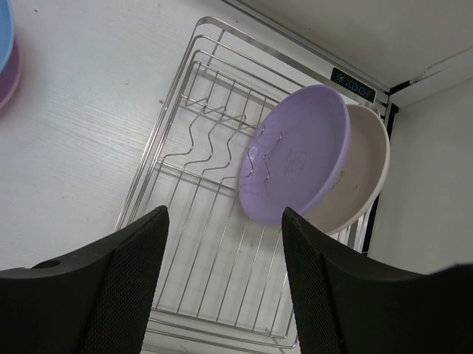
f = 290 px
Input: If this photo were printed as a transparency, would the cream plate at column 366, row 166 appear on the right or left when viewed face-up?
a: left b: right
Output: b
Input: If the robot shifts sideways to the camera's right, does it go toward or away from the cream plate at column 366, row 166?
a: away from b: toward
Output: b
